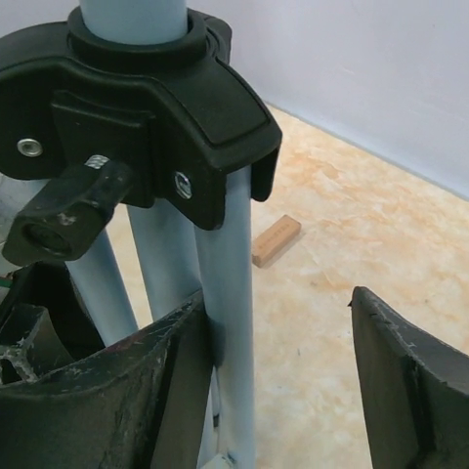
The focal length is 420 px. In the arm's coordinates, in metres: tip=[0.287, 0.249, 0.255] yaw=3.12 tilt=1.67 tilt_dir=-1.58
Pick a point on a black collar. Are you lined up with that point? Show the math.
Black collar: pixel (137, 107)
Where the gripper would land if lowered vertically: below the picture
Error right in the picture ~ -0.052 m
Error up in the picture ~ 0.025 m
Picture right, in the arm's axes = (cos(yaw), sin(yaw)) = (cos(3.12), sin(3.12)) = (-1.000, 0.022)
Picture up, in the arm's axes = (-sin(yaw), cos(yaw)) = (-0.022, -1.000)
Move = error right * picture right + error up * picture up = -0.052 * (-1.000, 0.022) + 0.025 * (-0.022, -1.000) = (0.051, -0.026) m
Goal = tip + move = (0.287, 0.249) + (0.051, -0.026) = (0.338, 0.223) m
Distance to move = sqrt(0.051**2 + (-0.026)**2) = 0.057 m
Lined up (within 0.02 m)? 0.057 >= 0.02, so no
